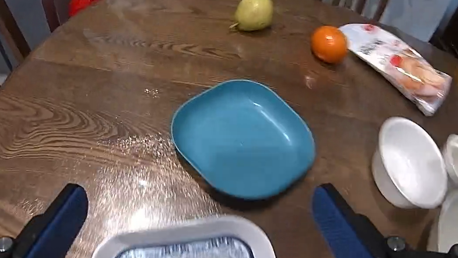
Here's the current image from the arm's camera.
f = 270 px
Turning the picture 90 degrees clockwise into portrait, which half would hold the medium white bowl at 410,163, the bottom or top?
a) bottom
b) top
a) bottom
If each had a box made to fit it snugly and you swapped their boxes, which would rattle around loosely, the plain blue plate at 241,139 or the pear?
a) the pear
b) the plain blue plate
a) the pear
